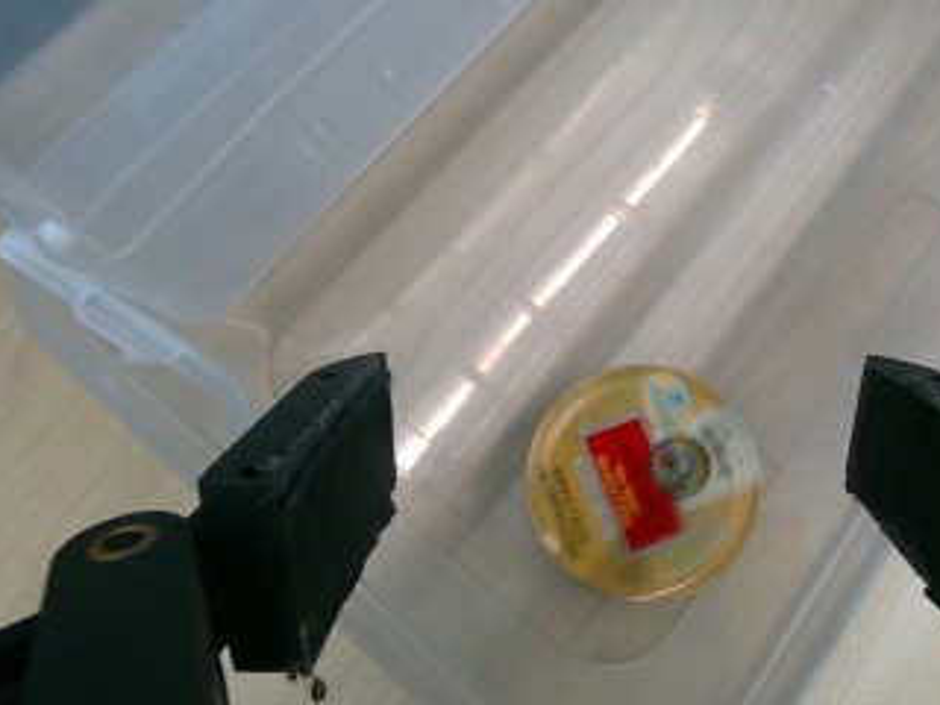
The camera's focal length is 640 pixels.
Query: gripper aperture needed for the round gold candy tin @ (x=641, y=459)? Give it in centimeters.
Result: 7.5
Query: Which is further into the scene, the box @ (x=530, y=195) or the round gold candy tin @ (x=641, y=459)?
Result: box
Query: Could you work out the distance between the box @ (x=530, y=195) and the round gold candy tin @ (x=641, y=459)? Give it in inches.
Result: 4.5
